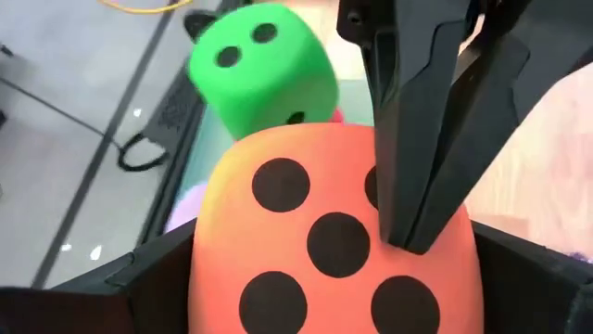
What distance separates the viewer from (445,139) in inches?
3.10

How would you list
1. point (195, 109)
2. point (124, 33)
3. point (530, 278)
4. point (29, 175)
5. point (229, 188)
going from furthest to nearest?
point (124, 33) → point (29, 175) → point (195, 109) → point (229, 188) → point (530, 278)

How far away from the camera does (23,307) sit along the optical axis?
1.59 inches

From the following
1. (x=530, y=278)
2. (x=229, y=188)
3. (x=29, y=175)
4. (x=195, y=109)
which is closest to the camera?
(x=530, y=278)

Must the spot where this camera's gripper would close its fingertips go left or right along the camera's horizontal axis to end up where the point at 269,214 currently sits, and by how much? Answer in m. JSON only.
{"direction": "left", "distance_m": 0.019}

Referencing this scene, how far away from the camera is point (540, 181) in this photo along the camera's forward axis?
0.263 m

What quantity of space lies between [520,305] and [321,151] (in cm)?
6.5

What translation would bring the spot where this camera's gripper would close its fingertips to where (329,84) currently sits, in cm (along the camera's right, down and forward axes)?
(0.9, -7.2, 7.7)

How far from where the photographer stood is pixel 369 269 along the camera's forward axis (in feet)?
0.280

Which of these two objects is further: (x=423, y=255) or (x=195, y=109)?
(x=195, y=109)

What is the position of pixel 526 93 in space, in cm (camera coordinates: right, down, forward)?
(5.5, -1.8, 7.2)

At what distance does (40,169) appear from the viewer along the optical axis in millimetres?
1528

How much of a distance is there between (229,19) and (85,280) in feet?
0.522

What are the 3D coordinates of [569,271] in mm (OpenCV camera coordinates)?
(57, 21, 63)

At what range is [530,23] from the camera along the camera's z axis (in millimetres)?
68

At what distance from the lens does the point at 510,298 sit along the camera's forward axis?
7.4 centimetres

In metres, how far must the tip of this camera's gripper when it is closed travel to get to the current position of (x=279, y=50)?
0.098

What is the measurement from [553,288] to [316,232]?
56mm

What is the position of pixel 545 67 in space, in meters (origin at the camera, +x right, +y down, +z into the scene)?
(0.058, -0.024, 0.070)

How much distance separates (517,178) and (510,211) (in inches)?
1.29

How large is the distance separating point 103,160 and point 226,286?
5.636ft

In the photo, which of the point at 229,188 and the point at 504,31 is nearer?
the point at 504,31

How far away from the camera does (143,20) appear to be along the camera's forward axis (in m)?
1.792

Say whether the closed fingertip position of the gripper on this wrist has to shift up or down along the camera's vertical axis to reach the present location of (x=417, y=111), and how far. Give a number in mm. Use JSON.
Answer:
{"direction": "up", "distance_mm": 34}

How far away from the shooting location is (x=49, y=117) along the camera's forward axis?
1652mm

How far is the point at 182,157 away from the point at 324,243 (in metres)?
0.283

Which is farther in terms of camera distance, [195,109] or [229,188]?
[195,109]
